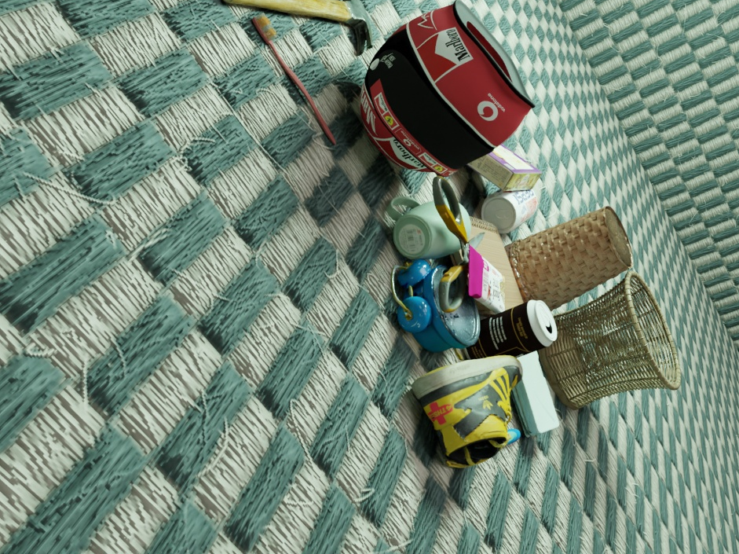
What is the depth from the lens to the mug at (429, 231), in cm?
102.5
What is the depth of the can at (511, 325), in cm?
106.0
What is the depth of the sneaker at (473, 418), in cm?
95.8
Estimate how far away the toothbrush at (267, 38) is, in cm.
93.3
